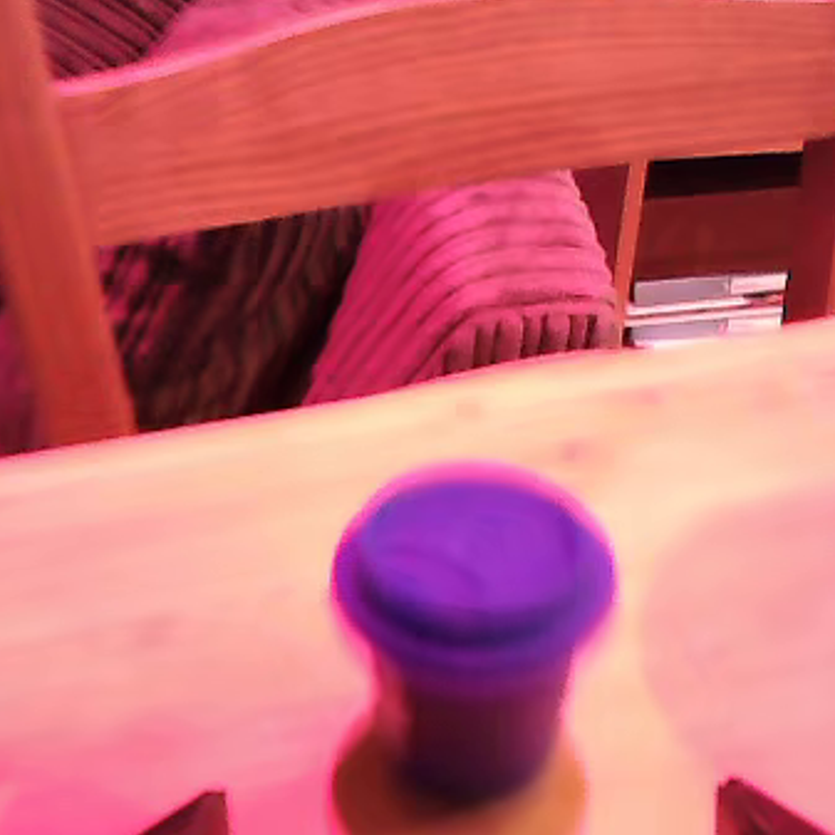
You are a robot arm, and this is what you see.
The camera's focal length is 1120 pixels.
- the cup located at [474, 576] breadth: 1.2 in.
